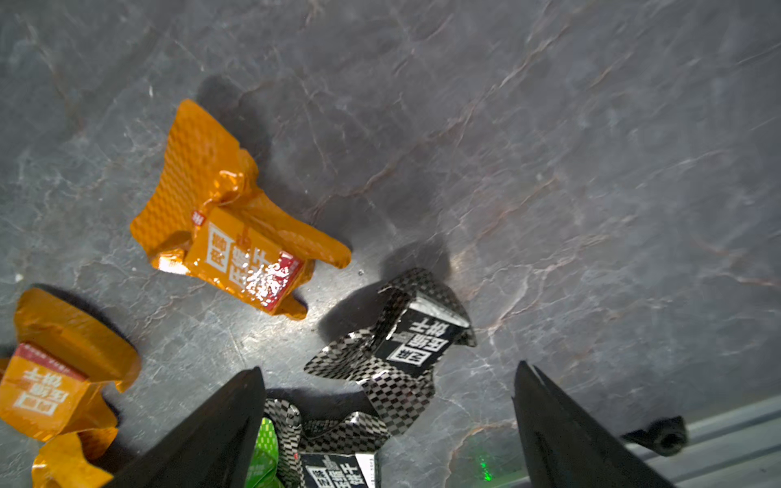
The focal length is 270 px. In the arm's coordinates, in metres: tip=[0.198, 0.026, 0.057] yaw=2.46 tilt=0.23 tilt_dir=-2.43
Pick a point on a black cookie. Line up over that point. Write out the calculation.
Black cookie: at (405, 342)
Where the gripper would land: (383, 338)
Offset right in the image: about 0.011 m
Offset up in the image: about -0.003 m
Image right, in the arm's axes = (cos(yaw), sin(yaw)) = (cos(2.46), sin(2.46)) = (-0.777, 0.630)
Image up, in the arm's axes = (-sin(yaw), cos(yaw)) = (-0.630, -0.777)
Move = offset right * image right + offset up * image up = 0.011 * (-0.777, 0.630) + (-0.003) * (-0.630, -0.777) = (-0.007, 0.009) m
New position = tip + move = (0.198, 0.026) + (-0.007, 0.009) = (0.191, 0.035) m
Length of the move = sqrt((-0.007)^2 + 0.009^2) = 0.011 m
Lined up to begin with (within 0.02 m)? 0.011 < 0.02, so yes
